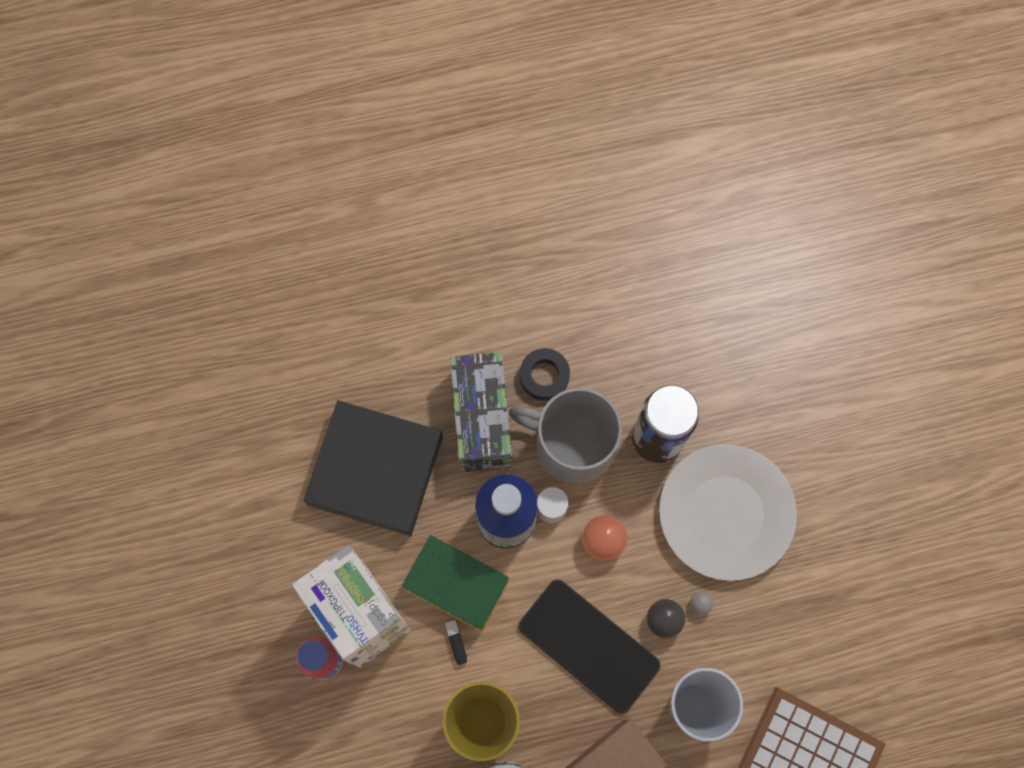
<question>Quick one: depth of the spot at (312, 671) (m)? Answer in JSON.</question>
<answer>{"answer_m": 1.38}</answer>
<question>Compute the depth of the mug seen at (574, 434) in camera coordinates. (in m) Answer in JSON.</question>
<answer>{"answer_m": 1.53}</answer>
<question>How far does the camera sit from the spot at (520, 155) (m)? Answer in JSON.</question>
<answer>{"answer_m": 1.62}</answer>
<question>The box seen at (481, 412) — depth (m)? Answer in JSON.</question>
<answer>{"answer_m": 1.47}</answer>
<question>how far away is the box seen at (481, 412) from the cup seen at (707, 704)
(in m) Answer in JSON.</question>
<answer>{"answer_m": 0.40}</answer>
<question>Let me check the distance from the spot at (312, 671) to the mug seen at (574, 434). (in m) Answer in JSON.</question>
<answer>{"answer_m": 0.40}</answer>
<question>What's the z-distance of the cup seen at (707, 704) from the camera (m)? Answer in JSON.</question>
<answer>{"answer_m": 1.46}</answer>
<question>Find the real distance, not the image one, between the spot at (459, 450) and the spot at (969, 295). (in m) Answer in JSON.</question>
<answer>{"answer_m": 0.64}</answer>
